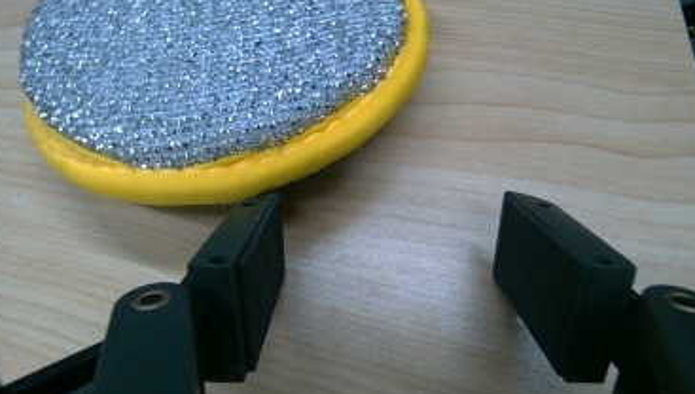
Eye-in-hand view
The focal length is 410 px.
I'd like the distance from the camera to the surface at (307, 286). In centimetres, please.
~10.7 cm

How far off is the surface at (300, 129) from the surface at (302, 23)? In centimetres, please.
~3.4 cm

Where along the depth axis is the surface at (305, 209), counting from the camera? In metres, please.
~0.118 m

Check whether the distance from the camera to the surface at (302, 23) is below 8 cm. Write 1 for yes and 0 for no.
0

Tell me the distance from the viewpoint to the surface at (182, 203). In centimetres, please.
~10.3 cm

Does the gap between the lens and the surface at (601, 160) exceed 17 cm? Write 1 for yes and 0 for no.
0

